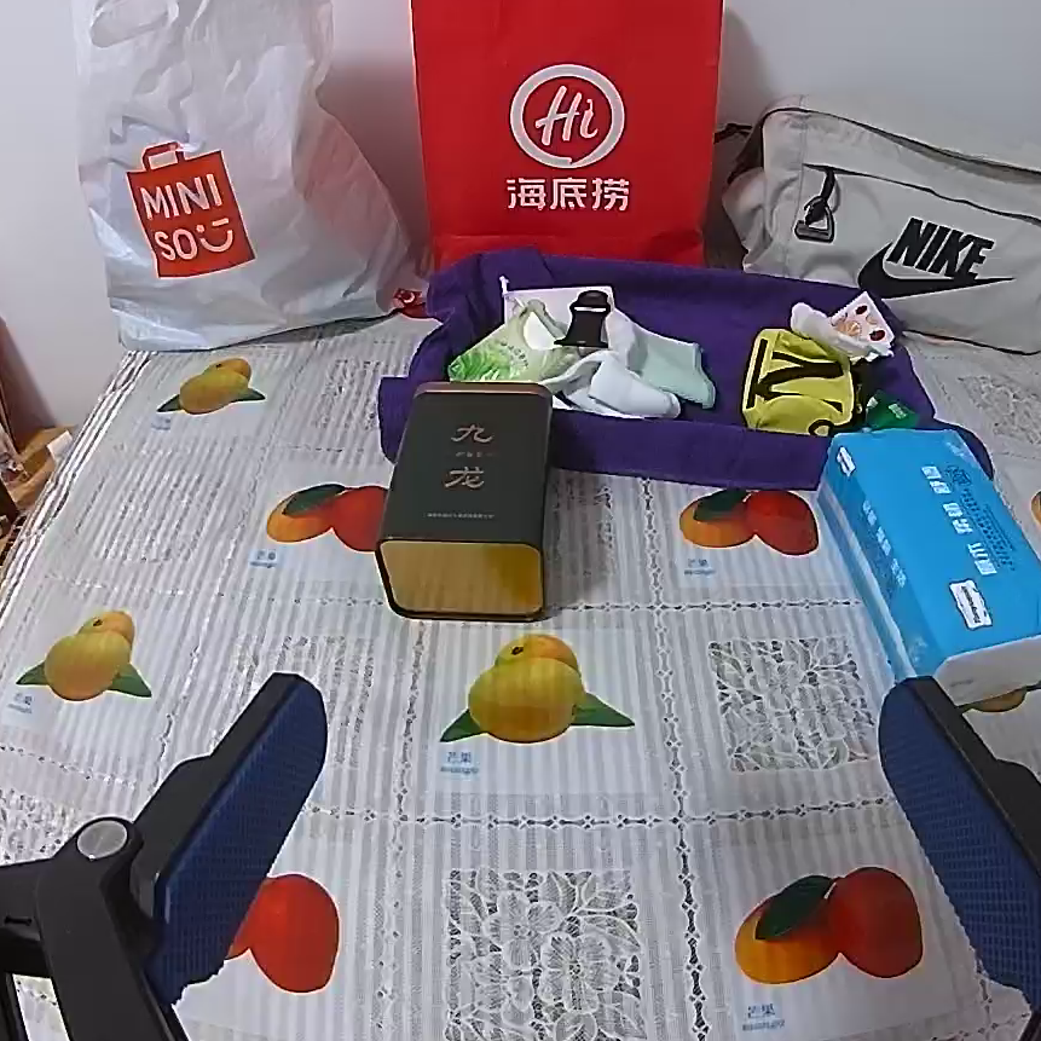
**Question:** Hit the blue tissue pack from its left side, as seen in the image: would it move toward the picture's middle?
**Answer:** No.

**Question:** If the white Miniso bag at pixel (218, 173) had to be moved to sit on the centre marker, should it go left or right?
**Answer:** Right.

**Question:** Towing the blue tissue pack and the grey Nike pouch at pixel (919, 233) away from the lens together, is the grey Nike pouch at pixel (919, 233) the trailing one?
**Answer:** No.

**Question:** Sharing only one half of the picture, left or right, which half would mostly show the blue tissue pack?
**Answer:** Right.

